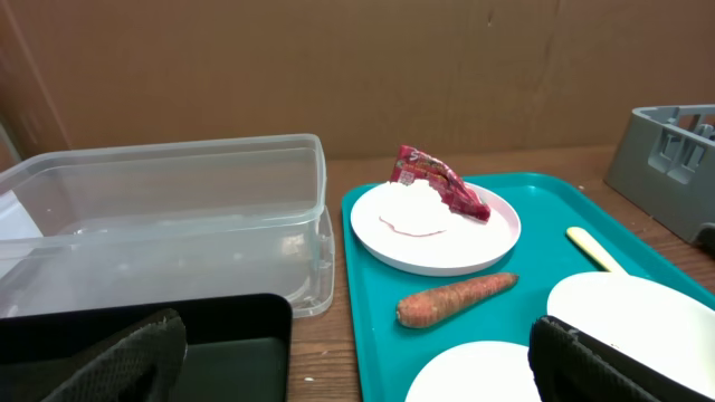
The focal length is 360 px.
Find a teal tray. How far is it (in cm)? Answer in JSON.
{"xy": [396, 347], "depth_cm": 28.3}
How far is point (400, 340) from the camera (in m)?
0.289
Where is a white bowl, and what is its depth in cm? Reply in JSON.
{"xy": [639, 316], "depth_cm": 27.0}
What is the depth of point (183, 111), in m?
0.579
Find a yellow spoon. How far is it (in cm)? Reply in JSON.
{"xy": [577, 233], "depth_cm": 38.4}
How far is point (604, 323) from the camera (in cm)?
27.3
